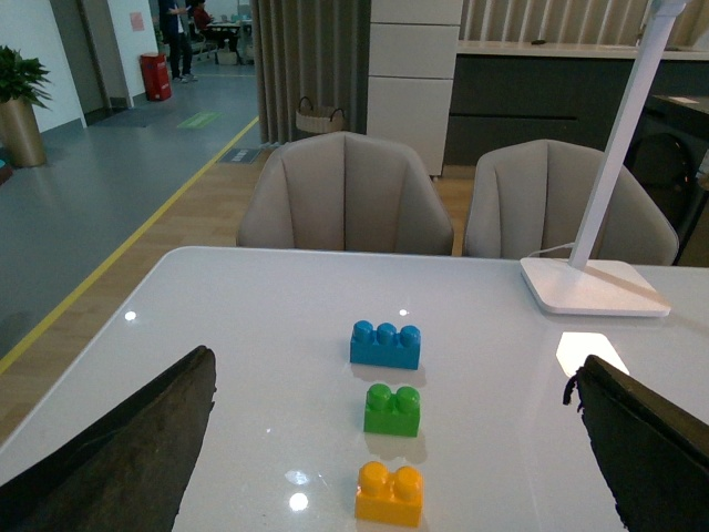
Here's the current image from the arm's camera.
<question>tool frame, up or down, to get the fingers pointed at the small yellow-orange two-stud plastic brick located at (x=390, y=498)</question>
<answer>It's down.</answer>
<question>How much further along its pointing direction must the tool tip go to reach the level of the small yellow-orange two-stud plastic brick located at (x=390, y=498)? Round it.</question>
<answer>Estimated 0.17 m.</answer>
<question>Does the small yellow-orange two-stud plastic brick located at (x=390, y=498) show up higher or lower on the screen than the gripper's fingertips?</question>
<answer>The small yellow-orange two-stud plastic brick located at (x=390, y=498) is lower in the image.</answer>
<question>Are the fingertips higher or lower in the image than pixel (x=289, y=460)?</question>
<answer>The fingertips are higher in the image.</answer>
